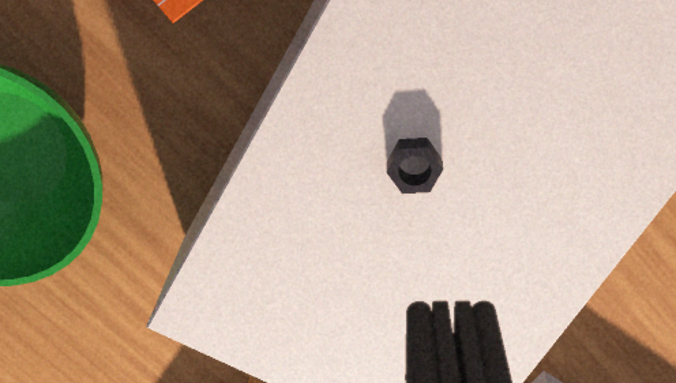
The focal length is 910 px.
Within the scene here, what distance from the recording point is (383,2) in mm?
277

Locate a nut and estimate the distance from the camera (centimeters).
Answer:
[415, 180], 29.8 centimeters

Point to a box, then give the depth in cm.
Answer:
(517,106), 28.9 cm

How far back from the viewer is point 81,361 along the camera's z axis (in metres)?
0.431

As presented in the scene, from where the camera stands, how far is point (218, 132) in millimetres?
374

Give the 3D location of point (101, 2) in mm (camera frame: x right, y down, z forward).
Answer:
(-91, -73, 352)

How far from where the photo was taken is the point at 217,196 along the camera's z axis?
1.033 feet

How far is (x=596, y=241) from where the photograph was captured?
0.310 meters

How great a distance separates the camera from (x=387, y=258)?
0.318m

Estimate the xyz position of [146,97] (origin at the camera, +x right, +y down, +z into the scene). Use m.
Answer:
(-0.077, -0.038, 0.369)

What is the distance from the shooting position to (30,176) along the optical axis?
384mm

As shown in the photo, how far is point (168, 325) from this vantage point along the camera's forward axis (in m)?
0.335
